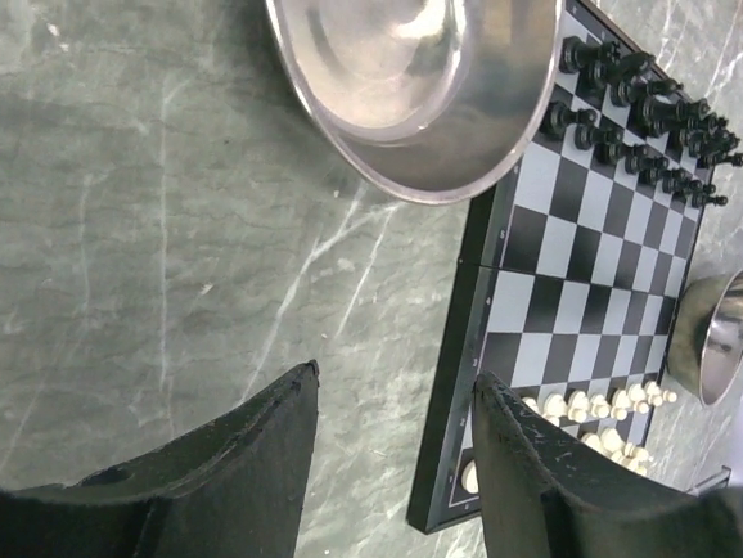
Taking x to grow rightward, would the offset dx = x_object - x_centre for the board at pixel (579, 237) be negative or positive? -> positive
To drag the steel bowl at pixel (699, 324) toward the middle of the image, which side of it do you hold, right or left? -> left
The steel bowl at pixel (699, 324) should sit in the middle of the final image. Trimming is not allowed, only adding canvas: which side, left or right? -> right
